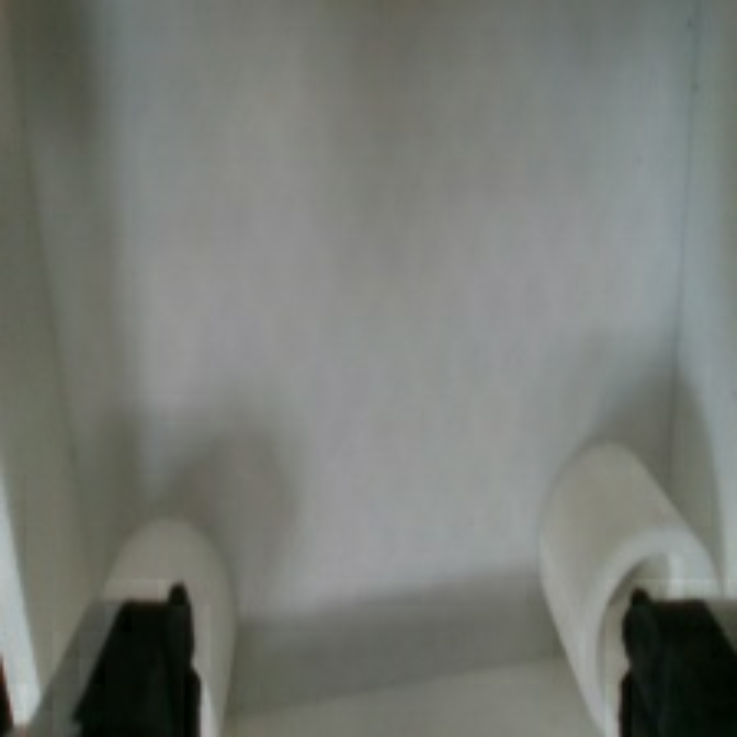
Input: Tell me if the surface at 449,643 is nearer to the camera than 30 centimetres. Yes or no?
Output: yes
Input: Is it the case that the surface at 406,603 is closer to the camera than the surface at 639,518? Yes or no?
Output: no
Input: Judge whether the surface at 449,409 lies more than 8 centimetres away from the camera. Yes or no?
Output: yes
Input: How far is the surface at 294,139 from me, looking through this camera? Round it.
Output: 12 centimetres
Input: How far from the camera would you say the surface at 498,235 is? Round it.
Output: 12 centimetres
